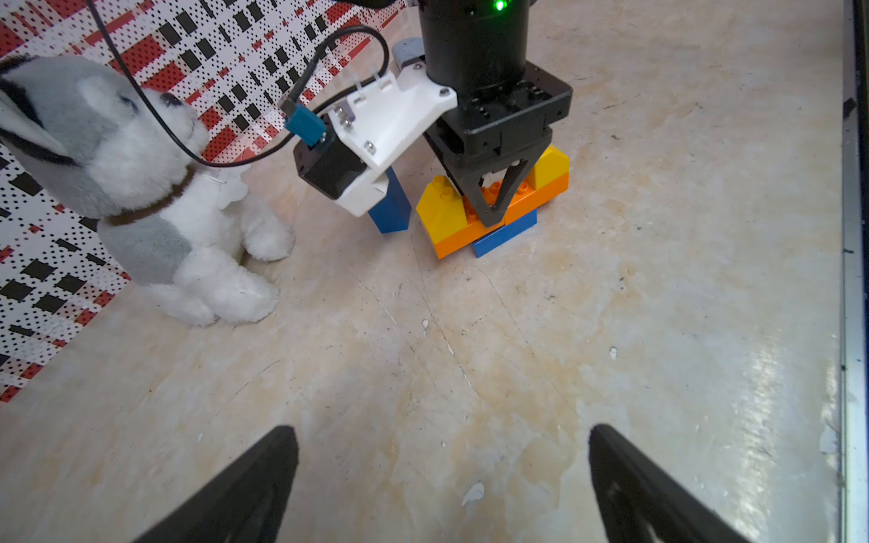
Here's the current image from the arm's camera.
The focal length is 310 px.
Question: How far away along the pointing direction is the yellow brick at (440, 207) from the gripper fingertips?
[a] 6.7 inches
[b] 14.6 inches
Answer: a

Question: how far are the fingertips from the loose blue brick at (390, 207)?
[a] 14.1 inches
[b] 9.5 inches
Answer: b

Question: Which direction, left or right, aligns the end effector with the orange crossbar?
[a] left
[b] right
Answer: b

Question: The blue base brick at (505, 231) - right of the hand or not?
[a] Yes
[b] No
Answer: a

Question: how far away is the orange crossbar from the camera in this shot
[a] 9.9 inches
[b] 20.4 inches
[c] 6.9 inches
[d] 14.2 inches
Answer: a

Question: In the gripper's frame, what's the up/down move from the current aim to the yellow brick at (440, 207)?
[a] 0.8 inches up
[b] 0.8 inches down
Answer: a

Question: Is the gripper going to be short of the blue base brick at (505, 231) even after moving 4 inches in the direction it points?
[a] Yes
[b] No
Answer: a

